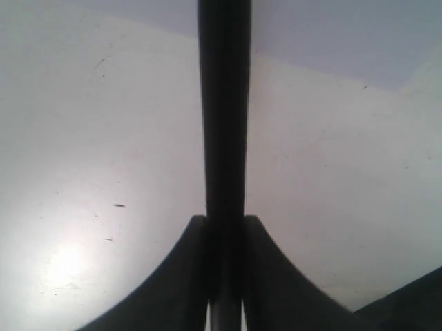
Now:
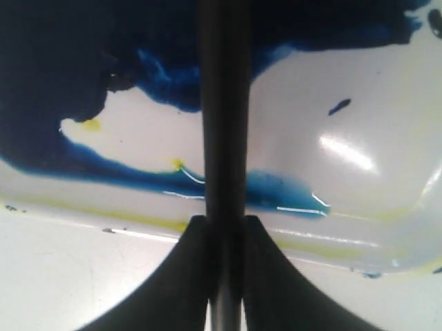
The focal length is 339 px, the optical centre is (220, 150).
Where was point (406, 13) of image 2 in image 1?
out of view
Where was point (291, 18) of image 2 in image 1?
out of view
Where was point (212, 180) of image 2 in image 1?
moved
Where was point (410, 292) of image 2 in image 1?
out of view
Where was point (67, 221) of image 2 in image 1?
out of view
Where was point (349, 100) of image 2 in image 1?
out of view
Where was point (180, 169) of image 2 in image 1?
out of view
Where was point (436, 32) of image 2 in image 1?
out of view
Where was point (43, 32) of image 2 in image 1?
out of view
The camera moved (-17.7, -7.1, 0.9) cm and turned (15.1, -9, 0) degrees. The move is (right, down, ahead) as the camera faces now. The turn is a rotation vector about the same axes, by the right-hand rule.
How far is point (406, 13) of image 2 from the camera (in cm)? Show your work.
Same point in image 1: out of view, so can't triangulate
Depth ≈ 9.0 cm
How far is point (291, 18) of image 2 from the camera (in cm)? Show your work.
Same point in image 1: out of view, so can't triangulate
Depth ≈ 9.4 cm
